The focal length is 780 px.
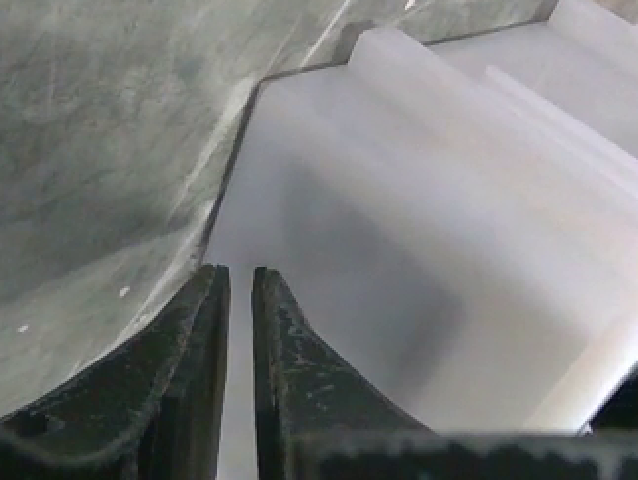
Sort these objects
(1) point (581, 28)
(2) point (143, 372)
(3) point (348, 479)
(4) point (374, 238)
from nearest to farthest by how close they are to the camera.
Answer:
1. (3) point (348, 479)
2. (2) point (143, 372)
3. (4) point (374, 238)
4. (1) point (581, 28)

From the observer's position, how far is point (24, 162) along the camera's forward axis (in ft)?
0.370

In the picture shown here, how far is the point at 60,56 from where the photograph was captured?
4.12 inches

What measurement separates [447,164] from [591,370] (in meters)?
0.042

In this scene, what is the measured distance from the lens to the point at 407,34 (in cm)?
17.3

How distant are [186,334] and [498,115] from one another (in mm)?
70

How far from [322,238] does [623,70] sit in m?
0.111

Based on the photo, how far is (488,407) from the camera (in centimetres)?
13.5

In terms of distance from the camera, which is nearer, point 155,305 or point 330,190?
point 330,190

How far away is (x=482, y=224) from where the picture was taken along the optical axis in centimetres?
12.9

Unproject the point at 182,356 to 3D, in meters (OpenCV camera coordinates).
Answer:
(-0.018, 0.015, 0.101)

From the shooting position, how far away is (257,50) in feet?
0.448

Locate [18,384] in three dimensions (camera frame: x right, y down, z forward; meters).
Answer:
(-0.059, 0.028, 0.151)

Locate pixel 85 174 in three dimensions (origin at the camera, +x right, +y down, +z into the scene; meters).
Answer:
(-0.038, -0.011, 0.125)

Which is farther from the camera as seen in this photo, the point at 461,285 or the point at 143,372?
the point at 461,285

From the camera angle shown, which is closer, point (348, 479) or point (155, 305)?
point (348, 479)

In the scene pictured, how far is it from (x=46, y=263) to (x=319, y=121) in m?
0.055

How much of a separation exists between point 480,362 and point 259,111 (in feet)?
0.197

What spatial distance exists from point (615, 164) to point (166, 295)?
0.095m

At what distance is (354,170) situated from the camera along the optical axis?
0.138m

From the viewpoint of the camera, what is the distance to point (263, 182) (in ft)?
0.499

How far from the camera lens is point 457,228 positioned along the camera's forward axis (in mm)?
129

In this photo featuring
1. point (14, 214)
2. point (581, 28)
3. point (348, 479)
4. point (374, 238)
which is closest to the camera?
point (348, 479)
